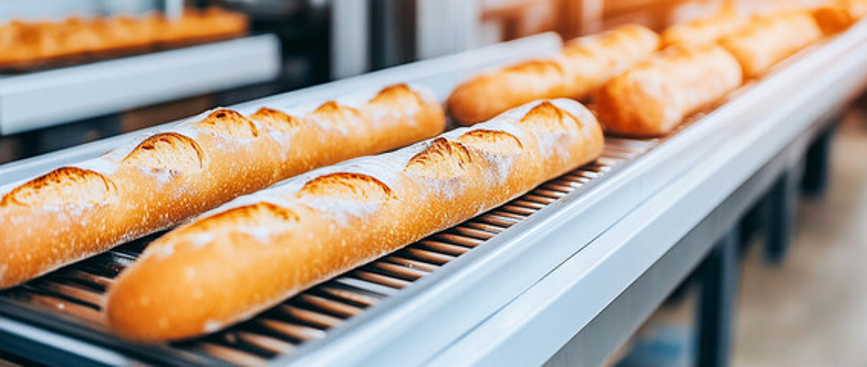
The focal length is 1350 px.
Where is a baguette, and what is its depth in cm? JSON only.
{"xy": [340, 219], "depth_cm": 89.9}
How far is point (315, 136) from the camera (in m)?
1.051
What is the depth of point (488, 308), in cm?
87.6
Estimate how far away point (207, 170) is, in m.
0.966
